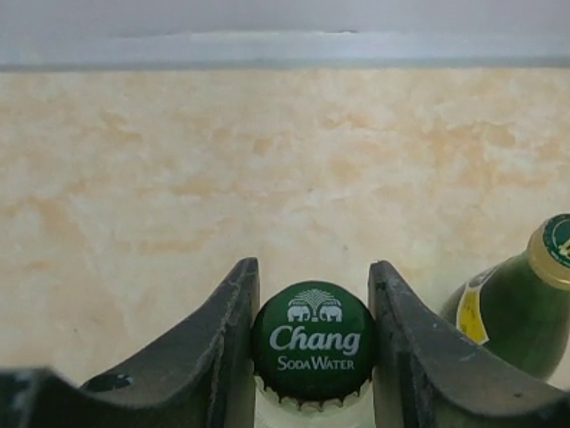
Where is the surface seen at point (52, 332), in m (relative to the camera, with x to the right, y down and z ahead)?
(-0.162, 0.082, 0.400)

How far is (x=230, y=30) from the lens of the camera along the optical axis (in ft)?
1.770

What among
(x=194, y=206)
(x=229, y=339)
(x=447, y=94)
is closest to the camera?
(x=229, y=339)

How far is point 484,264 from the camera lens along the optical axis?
0.408 m

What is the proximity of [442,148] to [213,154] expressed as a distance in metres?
0.193

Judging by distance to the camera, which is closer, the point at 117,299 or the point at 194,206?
the point at 117,299

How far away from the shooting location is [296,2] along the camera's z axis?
510 mm

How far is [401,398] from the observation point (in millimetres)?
79

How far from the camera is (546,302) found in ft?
0.760

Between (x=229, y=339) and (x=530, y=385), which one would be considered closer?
(x=530, y=385)

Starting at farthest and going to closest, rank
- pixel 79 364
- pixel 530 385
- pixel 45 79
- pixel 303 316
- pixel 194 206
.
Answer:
pixel 45 79 → pixel 194 206 → pixel 79 364 → pixel 303 316 → pixel 530 385

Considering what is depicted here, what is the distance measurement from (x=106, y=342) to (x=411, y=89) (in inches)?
12.90

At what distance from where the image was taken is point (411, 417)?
0.235 feet

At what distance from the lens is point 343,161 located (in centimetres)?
46.2

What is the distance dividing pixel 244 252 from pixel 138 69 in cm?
23.1

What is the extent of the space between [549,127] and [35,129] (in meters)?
0.446

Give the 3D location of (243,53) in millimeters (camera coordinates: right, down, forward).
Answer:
(-40, -155, 542)

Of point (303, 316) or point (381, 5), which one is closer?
point (303, 316)

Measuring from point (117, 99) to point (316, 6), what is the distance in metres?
0.201

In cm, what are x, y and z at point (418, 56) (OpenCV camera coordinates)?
(13.0, -15.3, 53.5)

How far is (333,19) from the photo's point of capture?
20.63 inches

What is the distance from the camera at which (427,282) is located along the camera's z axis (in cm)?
40.3

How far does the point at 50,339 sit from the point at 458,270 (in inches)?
11.54
